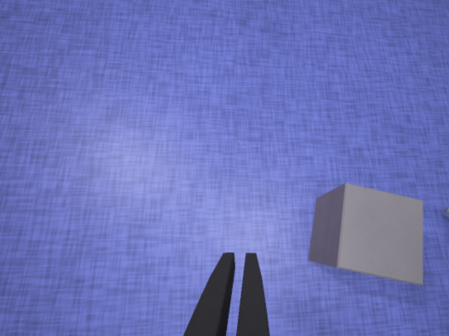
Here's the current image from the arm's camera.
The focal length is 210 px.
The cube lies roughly 7.0 cm from the fingertips.
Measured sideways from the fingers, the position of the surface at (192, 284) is 3.6 cm to the left.
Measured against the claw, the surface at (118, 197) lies left.
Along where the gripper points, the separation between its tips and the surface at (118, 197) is 6.1 cm.
